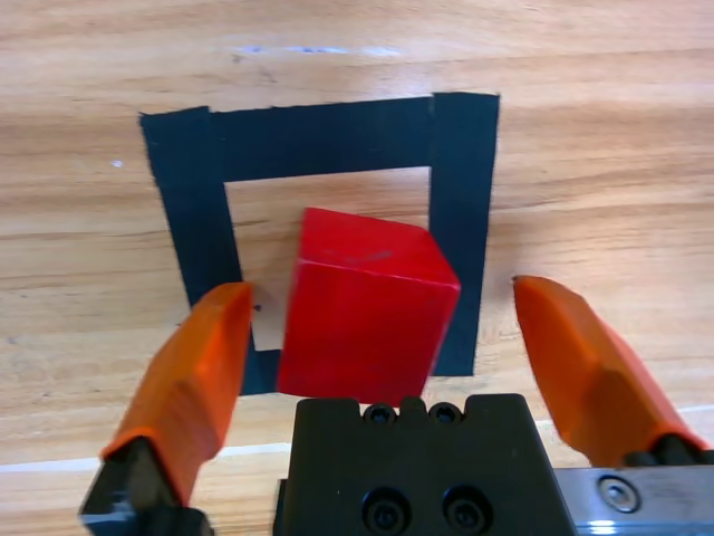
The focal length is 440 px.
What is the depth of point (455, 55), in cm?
12.0
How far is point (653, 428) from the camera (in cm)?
8.1
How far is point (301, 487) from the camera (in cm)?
6.5
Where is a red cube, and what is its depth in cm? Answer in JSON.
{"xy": [375, 285], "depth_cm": 10.1}
